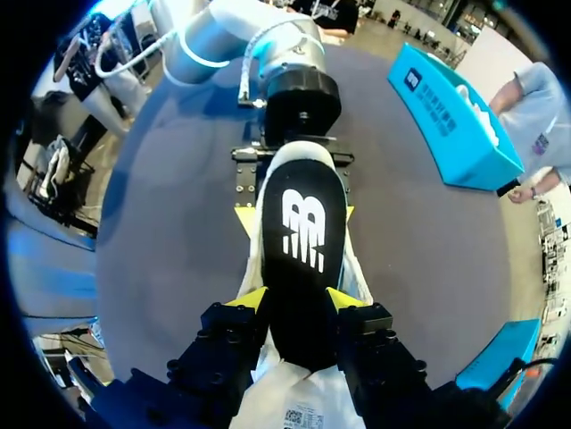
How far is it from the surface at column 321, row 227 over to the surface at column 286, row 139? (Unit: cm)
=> 10.6
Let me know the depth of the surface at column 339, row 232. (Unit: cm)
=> 12.8
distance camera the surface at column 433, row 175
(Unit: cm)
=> 28.4
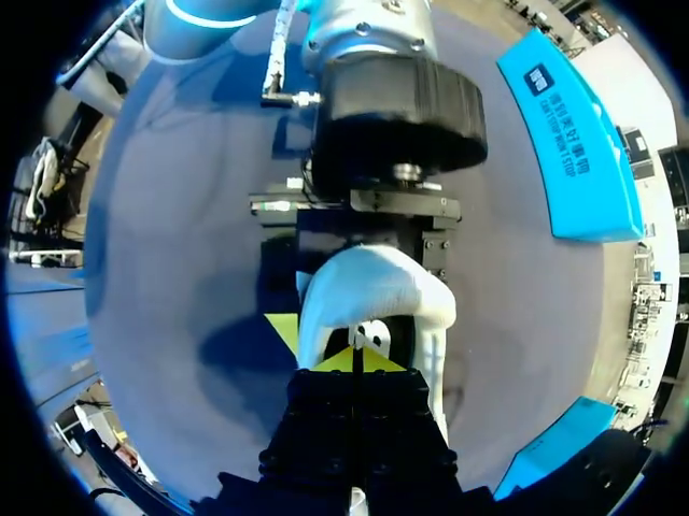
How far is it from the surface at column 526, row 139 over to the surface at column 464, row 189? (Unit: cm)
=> 20.1
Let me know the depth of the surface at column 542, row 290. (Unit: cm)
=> 23.5
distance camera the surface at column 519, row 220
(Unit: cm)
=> 22.6
